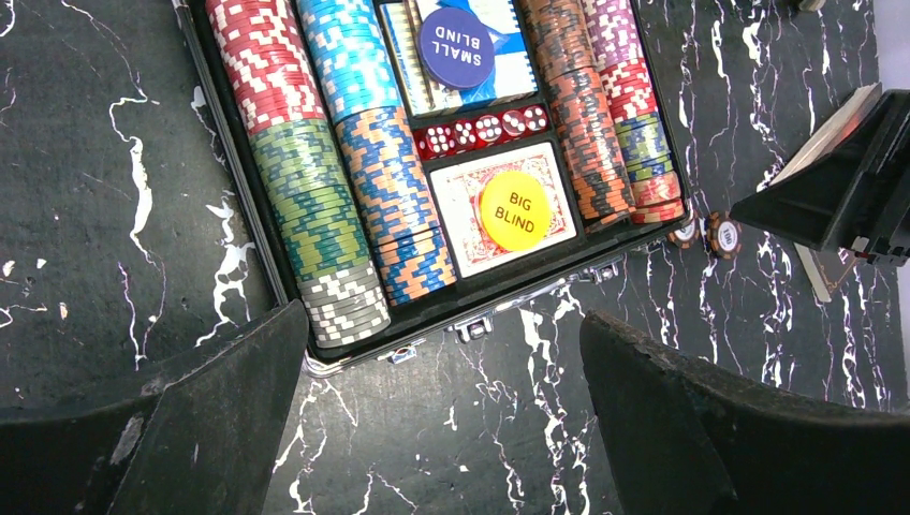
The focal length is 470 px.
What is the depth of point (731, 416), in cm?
7.0
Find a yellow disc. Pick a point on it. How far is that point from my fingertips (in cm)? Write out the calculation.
Where the fingertips would meet: pixel (439, 317), depth ≈ 14.9 cm
Yellow disc: pixel (516, 215), depth ≈ 27.9 cm
Ahead = object depth - fingertip depth = 27.9 - 14.9 = 13.0 cm
Right of the fingertips ≈ 4.4 cm
Down from the fingertips ≈ -4.6 cm
Total distance = √(ahead² + right² + down²) = √(13.0² + 4.4² + (-4.6)²) = 14.5 cm
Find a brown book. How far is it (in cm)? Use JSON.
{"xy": [828, 265], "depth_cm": 47.2}
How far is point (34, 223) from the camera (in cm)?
21.5
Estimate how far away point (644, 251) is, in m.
0.376
